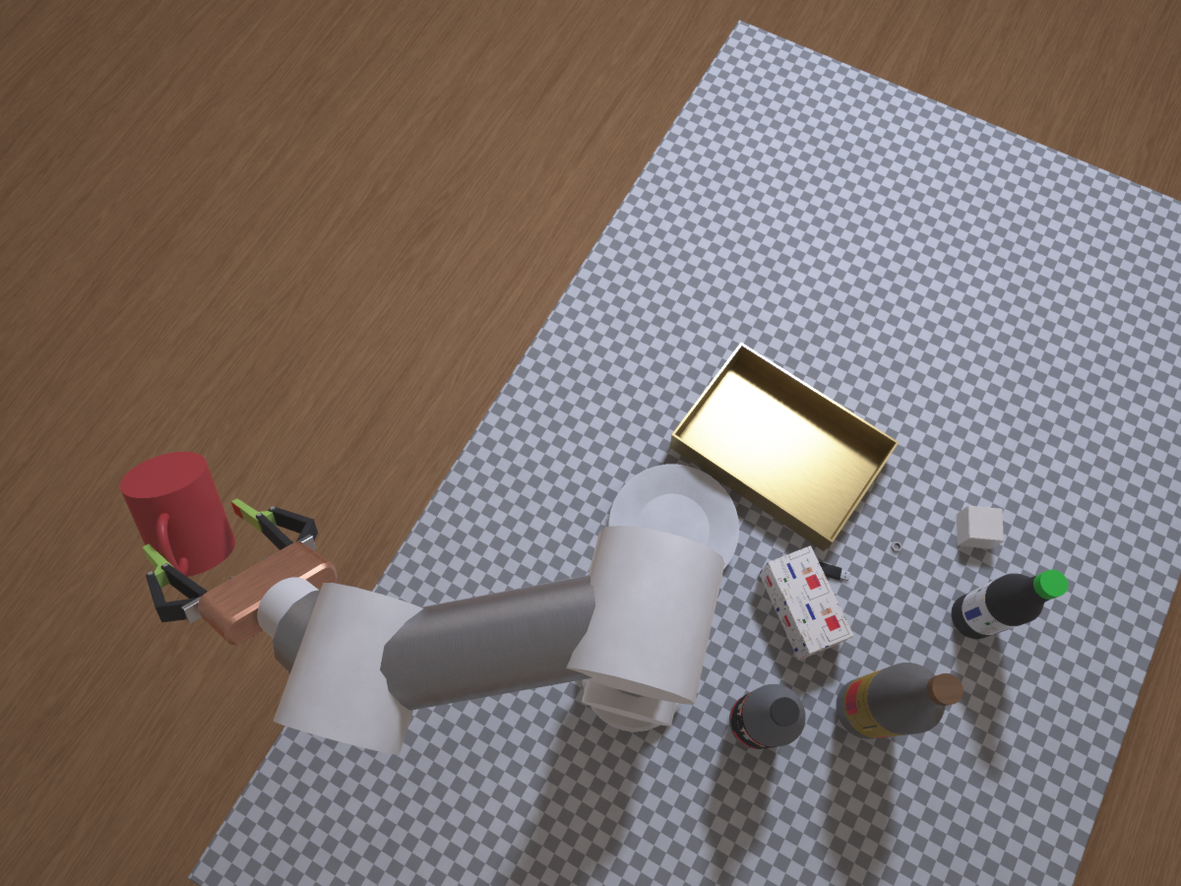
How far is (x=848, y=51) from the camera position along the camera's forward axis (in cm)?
254.3

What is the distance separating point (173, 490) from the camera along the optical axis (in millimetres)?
894

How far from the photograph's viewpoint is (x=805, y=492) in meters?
1.264

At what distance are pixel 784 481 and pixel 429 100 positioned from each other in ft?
5.758

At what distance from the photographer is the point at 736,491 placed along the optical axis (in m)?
1.266

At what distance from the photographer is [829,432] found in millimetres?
1294

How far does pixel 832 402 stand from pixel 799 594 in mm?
282

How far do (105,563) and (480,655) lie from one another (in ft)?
5.704

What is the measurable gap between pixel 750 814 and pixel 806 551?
0.336m

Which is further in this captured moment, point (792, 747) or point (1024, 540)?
point (1024, 540)

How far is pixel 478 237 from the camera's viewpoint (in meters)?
2.357

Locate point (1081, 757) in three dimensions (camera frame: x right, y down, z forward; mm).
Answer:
(623, 399, 1142)

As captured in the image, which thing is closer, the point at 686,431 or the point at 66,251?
the point at 686,431

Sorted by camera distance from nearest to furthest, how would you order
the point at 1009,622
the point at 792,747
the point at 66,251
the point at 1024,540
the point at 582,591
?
the point at 582,591
the point at 1009,622
the point at 792,747
the point at 1024,540
the point at 66,251

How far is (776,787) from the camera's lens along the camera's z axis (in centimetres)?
113.7

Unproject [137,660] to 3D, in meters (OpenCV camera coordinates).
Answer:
(-1.008, 0.483, 2.002)

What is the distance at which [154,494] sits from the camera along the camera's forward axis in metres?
0.890
